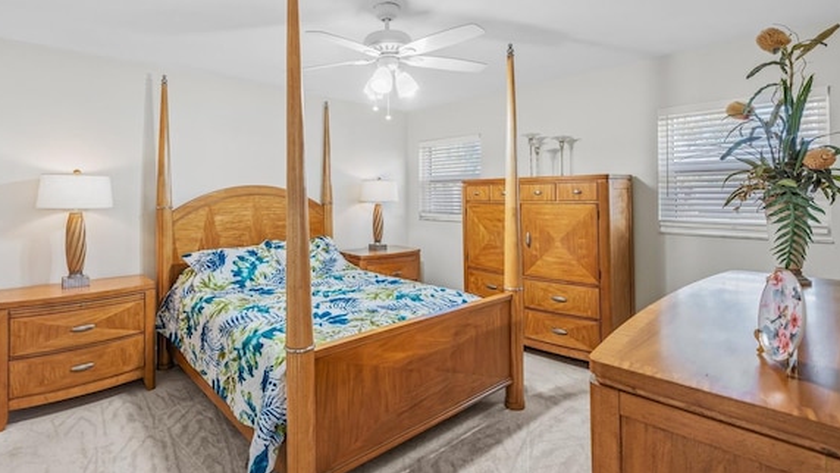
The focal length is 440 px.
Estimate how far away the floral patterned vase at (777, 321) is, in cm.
95.2
